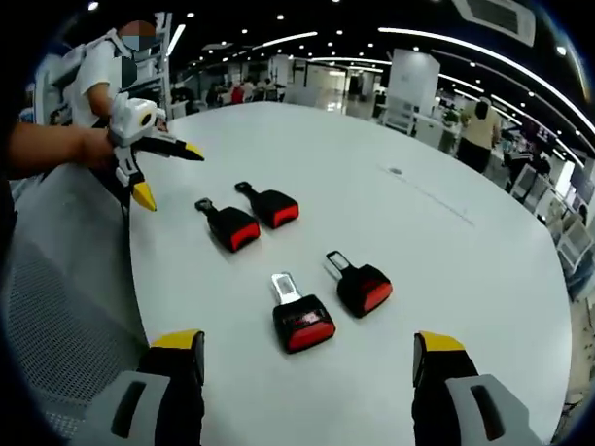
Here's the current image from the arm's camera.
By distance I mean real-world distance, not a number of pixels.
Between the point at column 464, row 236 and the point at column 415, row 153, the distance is 50 cm.
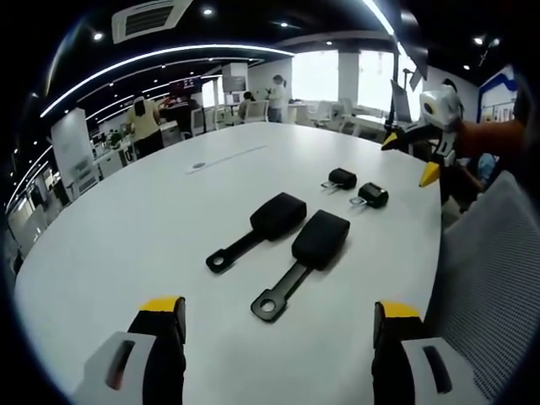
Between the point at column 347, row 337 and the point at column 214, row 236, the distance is 21 cm.
